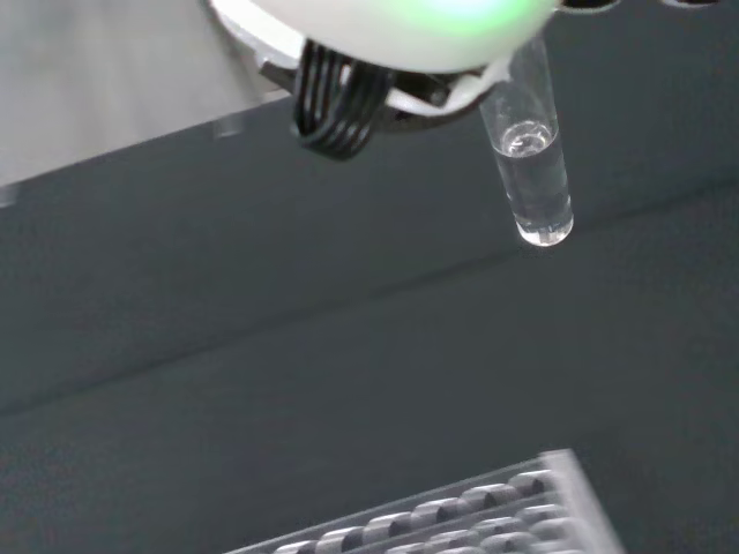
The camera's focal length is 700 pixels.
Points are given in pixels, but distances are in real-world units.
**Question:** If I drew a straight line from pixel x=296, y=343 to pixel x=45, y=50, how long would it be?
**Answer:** Straight-line distance, pixel x=296, y=343 to pixel x=45, y=50: 126.6 centimeters.

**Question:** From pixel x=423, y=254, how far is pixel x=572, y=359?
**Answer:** The direct distance between pixel x=423, y=254 and pixel x=572, y=359 works out to 15.2 centimeters.

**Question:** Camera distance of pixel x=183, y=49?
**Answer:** The range from the camera to pixel x=183, y=49 is 158.2 centimeters.

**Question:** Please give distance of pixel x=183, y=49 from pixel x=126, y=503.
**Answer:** As the crow flies, pixel x=183, y=49 to pixel x=126, y=503 is 132.6 centimeters.

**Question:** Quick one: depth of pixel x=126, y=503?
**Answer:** The range from the camera to pixel x=126, y=503 is 46.1 centimeters.

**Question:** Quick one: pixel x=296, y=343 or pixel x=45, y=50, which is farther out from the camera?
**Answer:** Comparing how far pixel x=45, y=50 and pixel x=296, y=343 are from the camera, the farther is pixel x=45, y=50.

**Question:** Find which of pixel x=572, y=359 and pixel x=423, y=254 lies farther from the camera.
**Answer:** Comparing pixel x=572, y=359 with pixel x=423, y=254, the object at greater depth is pixel x=423, y=254.

